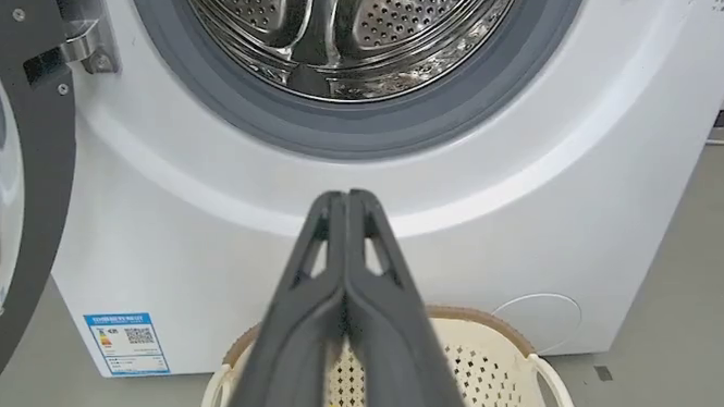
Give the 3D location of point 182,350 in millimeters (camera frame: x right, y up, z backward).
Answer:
(-201, -165, -598)

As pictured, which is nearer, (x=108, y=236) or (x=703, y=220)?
(x=108, y=236)

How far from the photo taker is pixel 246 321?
56.8 centimetres

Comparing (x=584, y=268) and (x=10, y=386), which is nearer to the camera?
(x=584, y=268)

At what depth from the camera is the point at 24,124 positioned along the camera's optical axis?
0.33m

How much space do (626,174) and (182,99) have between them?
0.39m

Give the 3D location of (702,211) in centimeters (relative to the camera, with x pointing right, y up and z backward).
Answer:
(57.7, -1.5, -89.5)

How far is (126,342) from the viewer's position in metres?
0.58

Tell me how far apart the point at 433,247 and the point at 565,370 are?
0.29 meters

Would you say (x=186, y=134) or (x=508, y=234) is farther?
(x=508, y=234)

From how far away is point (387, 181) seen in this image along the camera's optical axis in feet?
1.60

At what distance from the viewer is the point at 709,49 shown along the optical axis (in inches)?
15.86

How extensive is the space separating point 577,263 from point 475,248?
0.373 ft

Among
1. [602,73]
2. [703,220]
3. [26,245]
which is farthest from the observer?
[703,220]

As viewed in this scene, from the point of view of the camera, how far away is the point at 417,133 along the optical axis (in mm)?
460

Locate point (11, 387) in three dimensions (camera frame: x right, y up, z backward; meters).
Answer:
(-0.432, -0.228, -0.650)

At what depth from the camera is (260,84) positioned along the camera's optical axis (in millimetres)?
455

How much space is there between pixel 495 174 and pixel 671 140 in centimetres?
15.1

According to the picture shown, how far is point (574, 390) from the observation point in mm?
647

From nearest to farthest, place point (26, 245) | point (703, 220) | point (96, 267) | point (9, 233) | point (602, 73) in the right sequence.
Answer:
point (9, 233), point (26, 245), point (602, 73), point (96, 267), point (703, 220)

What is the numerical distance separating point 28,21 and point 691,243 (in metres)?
0.91

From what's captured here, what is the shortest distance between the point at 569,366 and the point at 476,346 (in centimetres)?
19.3

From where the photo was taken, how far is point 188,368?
0.62 meters
